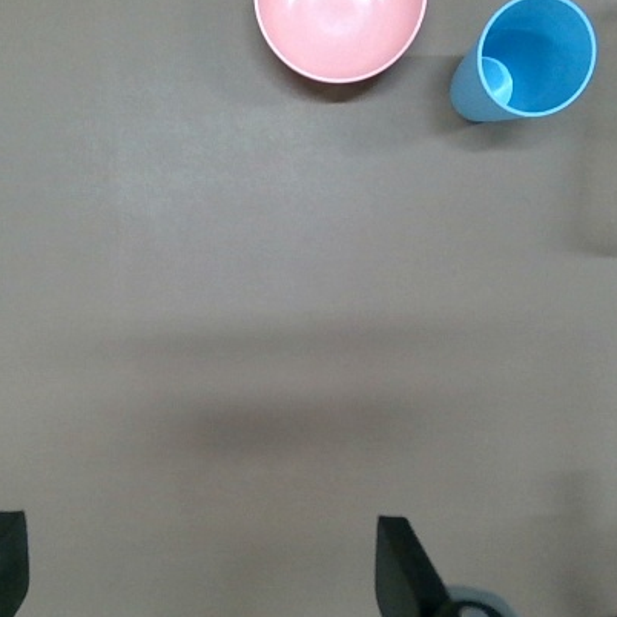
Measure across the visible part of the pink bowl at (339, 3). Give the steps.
Actual size ≈ 13.4 cm
Edge pixels: (257, 12), (424, 12)
Apparent size = 424 − 257 = 167 px
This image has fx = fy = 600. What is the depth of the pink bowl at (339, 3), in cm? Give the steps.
Distance = focal length × actual size ÷ apparent size = 600 × 13.4 ÷ 167 = 48.1 cm
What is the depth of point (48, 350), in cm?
56.1
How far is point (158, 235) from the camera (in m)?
0.544
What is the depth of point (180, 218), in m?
0.541
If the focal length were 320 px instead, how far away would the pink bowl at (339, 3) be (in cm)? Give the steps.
Distance = focal length × actual size ÷ apparent size = 320 × 13.4 ÷ 167 = 25.7 cm
